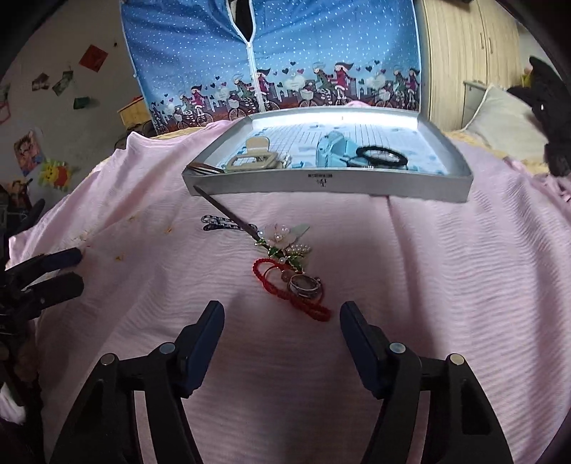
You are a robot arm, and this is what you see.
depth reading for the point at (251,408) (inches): 4
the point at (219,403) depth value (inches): 4
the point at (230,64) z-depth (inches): 29
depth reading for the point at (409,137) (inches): 11
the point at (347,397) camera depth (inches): 4
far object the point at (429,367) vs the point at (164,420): point at (429,367)
